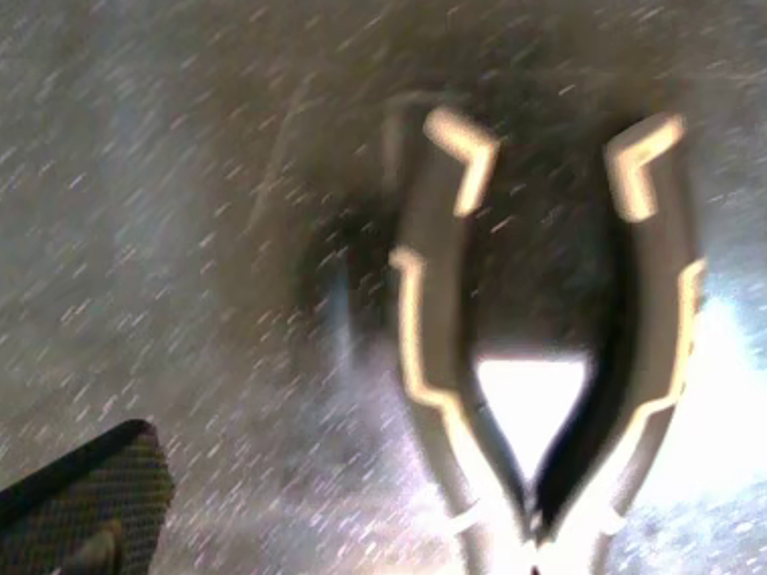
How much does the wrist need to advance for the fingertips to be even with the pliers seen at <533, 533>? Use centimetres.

Looks like 2.2 centimetres.

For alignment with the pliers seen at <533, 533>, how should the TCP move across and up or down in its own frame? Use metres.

Move the gripper 0.013 metres right and 0.044 metres down.

